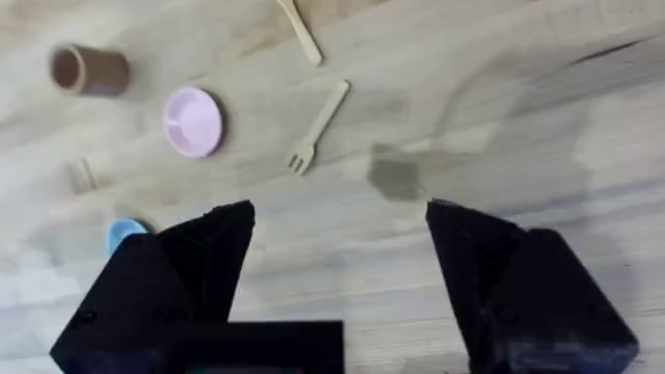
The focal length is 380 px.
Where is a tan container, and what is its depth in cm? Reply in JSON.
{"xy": [89, 71], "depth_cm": 42.6}
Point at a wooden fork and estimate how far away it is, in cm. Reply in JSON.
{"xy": [318, 127], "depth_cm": 40.1}
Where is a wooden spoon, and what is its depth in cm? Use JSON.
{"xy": [301, 30], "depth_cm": 38.8}
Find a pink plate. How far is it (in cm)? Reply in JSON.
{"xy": [192, 123], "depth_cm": 44.7}
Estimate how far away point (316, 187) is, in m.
0.42
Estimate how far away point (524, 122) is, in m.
0.34
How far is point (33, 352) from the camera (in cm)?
62.3
